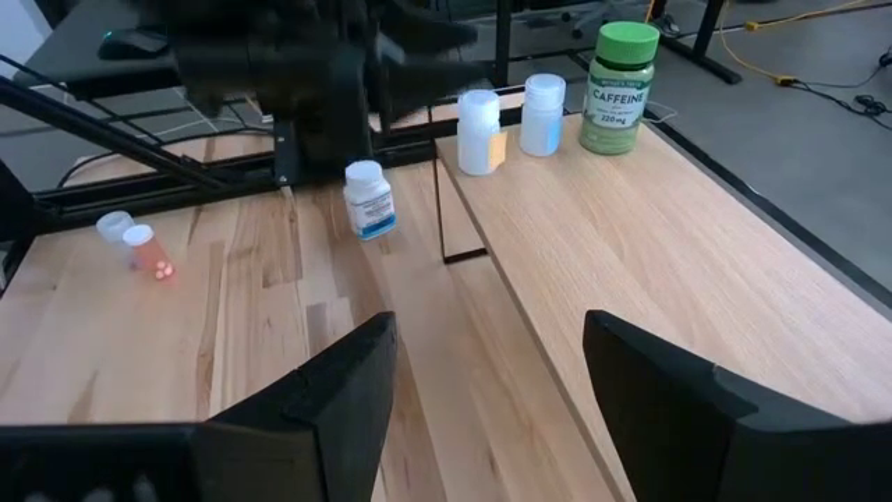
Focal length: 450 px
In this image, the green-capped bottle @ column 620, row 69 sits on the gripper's right.
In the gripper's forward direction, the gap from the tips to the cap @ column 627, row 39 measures 26.5cm.
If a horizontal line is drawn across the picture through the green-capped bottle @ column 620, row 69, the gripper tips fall below it.
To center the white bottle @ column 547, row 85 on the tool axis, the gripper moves 6.1cm to the right and 5.4cm up.
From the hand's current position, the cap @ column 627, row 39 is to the right.
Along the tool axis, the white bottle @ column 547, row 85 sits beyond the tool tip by 27.7cm.
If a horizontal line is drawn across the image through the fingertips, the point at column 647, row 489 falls below it.
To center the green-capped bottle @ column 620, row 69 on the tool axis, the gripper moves 11.4cm to the right and 6.6cm up.
